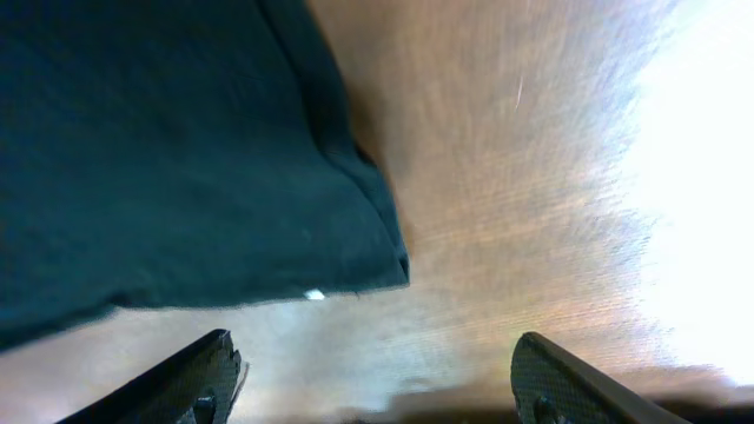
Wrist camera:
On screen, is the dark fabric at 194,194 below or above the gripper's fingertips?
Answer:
above
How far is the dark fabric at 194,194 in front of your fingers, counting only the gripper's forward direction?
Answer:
7.3 centimeters
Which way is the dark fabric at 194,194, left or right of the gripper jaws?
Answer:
left
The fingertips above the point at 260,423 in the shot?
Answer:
yes
